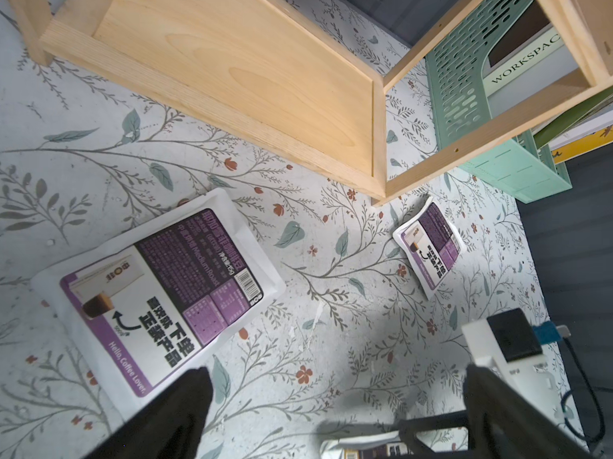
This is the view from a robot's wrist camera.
distance from camera to point column 429, row 174 - 250 millimeters.
farther item, point column 211, row 236 vs point column 375, row 62 - Point column 375, row 62.
larger camera distance point column 56, row 79 or point column 309, row 107 - Point column 309, row 107.
larger camera distance point column 173, row 310 or point column 372, row 124 - Point column 372, row 124.
